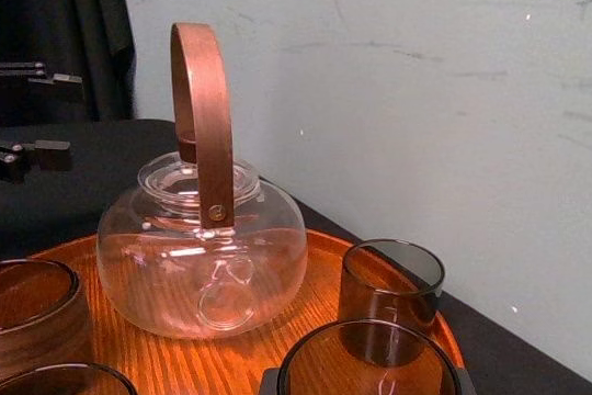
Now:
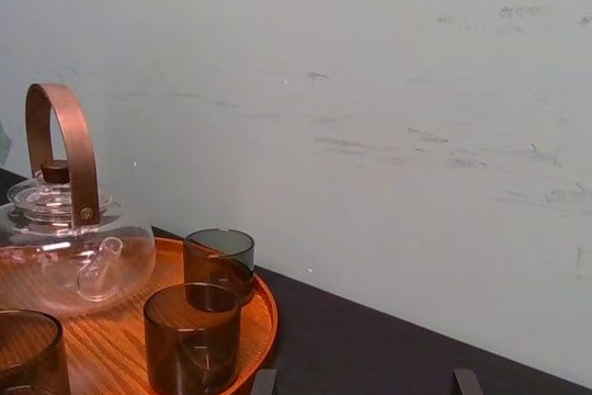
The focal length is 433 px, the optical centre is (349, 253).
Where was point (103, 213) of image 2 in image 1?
[243, 208]
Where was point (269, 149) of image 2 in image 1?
[480, 126]
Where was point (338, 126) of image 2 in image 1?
out of view
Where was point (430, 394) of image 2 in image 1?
out of view
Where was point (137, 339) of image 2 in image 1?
hidden
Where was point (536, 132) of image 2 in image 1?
out of view
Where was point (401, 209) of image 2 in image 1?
out of view
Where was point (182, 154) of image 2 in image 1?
[358, 124]
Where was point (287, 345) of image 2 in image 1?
out of view
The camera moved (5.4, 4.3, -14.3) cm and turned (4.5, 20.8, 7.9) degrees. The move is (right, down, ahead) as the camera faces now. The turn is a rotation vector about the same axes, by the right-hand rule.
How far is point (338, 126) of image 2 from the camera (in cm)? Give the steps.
In image 1: out of view, so can't triangulate
Estimated depth ≈ 43.4 cm
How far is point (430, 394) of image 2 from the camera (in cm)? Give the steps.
In image 1: out of view, so can't triangulate
Estimated depth ≈ 34.5 cm
